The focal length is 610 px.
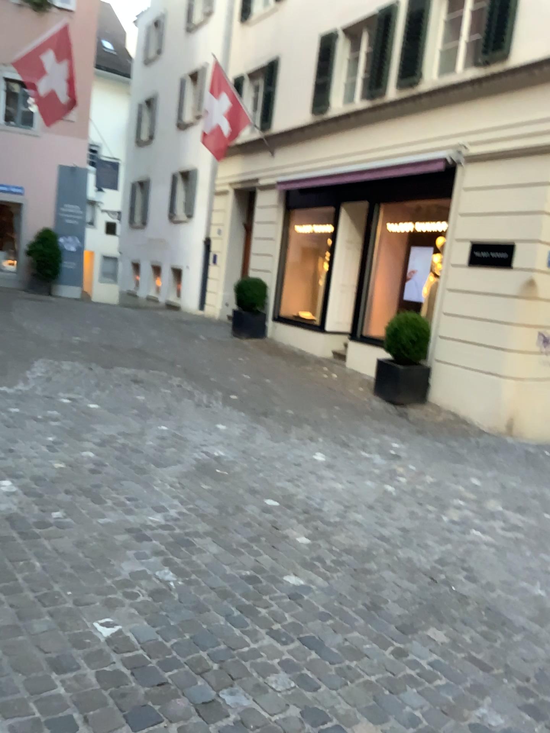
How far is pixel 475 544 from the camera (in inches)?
156

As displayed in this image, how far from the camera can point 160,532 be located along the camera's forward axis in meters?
3.16

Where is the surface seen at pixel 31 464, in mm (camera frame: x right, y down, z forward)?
(-1492, 649, 3779)

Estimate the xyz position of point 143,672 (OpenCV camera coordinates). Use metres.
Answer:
(-0.43, 1.03, 2.02)

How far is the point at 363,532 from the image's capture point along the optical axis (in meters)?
3.79

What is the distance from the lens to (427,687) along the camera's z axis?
2279 mm

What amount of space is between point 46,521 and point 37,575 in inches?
21.7

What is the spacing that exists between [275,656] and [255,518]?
4.68ft

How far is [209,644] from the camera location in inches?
88.5

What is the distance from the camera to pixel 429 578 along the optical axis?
3283 mm

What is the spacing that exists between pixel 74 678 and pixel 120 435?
9.68 ft

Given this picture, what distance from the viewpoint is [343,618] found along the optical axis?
265cm

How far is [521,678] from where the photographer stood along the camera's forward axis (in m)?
2.48

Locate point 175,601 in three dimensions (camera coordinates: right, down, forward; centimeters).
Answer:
(-40, 99, 250)

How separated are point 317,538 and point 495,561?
113cm

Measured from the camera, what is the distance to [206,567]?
2.88m
